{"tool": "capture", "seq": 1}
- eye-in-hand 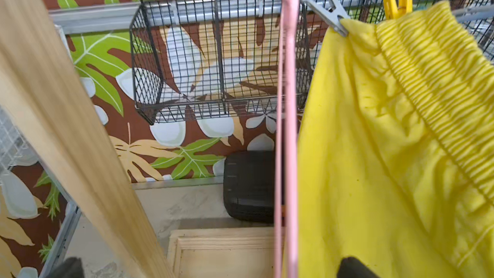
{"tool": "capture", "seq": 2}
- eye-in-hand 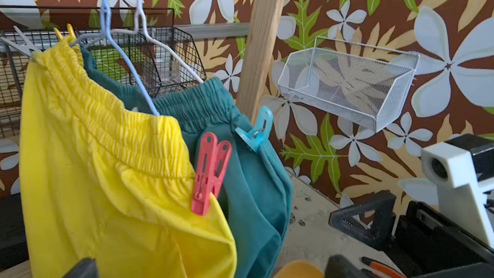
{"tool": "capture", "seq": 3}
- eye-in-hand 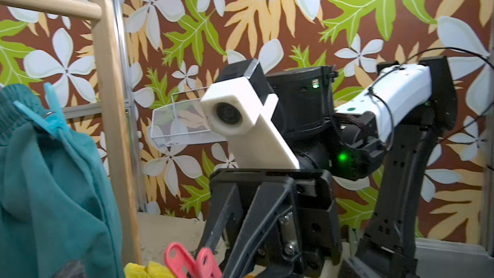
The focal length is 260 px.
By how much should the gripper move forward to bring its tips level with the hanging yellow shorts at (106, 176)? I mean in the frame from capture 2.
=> 5.6 inches
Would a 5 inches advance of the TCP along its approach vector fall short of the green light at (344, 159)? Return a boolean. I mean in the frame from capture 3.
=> True
